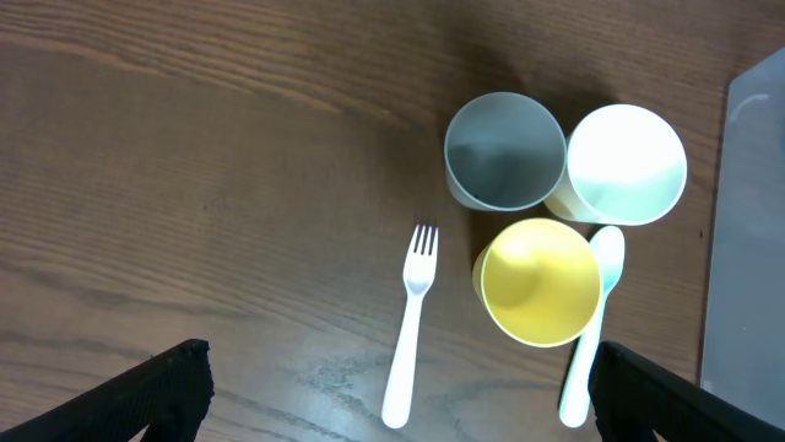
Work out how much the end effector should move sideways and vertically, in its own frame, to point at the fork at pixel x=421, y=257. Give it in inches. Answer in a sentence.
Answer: It's 0.8 inches right and 3.8 inches down.
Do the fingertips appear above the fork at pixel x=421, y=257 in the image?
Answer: No.
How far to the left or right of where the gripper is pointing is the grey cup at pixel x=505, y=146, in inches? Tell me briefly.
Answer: Around 3.4 inches right.
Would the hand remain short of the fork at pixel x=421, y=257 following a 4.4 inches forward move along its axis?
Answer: Yes
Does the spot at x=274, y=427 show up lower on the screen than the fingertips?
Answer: Yes.
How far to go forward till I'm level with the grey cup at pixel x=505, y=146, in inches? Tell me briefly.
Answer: Around 9.4 inches to go.
